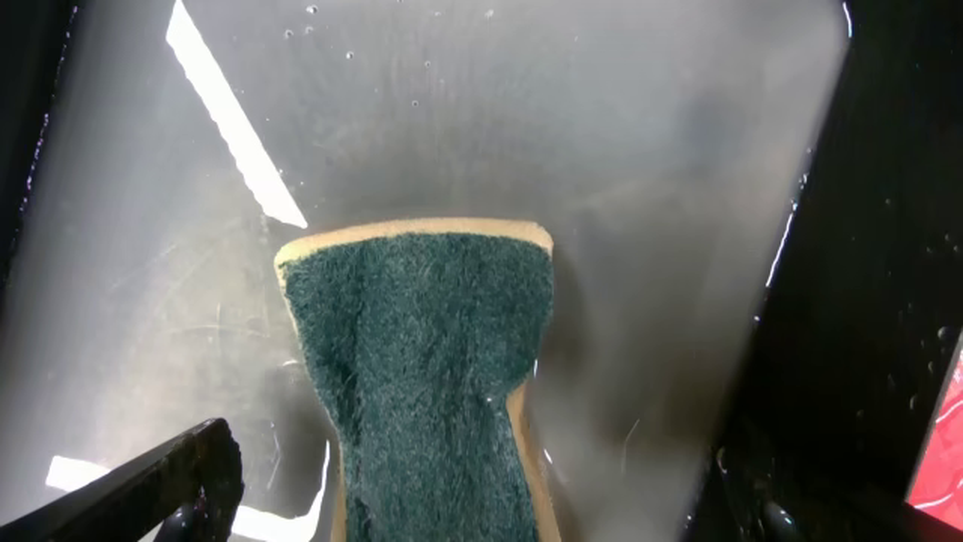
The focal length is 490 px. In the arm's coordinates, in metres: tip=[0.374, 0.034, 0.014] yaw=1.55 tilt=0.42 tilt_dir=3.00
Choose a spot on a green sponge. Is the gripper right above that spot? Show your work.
Green sponge: at (422, 375)
Going straight down, the gripper lands at: (477, 445)
Offset right in the image ~ -0.010 m
Offset up in the image ~ 0.015 m
Image right, in the arm's axes = (cos(yaw), sin(yaw)) = (cos(1.55), sin(1.55)) = (0.021, 1.000)
Image up, in the arm's axes = (-sin(yaw), cos(yaw)) = (-1.000, 0.021)
Move = offset right * image right + offset up * image up = -0.010 * (0.021, 1.000) + 0.015 * (-1.000, 0.021) = (-0.015, -0.010) m
Goal = tip + move = (0.374, 0.034) + (-0.015, -0.010) = (0.359, 0.024) m
Length of the move = sqrt((-0.015)**2 + (-0.010)**2) = 0.018 m
Lined up (within 0.02 m)? 0.018 < 0.02, so yes
